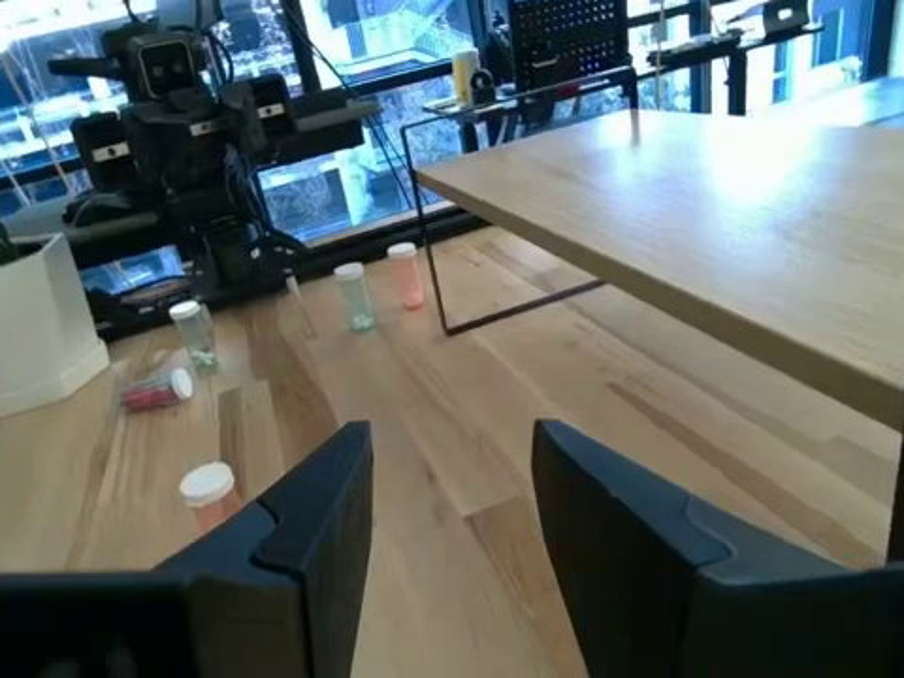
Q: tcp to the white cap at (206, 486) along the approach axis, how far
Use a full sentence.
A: The gripper's remaining advance to be level with the white cap at (206, 486) is 163 millimeters.
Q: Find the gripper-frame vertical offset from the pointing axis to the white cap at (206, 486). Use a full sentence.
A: The up/down move of the end effector in its own frame that lines it up with the white cap at (206, 486) is 120 millimeters down.
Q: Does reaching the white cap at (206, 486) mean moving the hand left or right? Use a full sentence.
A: The lateral correction needed for the white cap at (206, 486) is to the left.
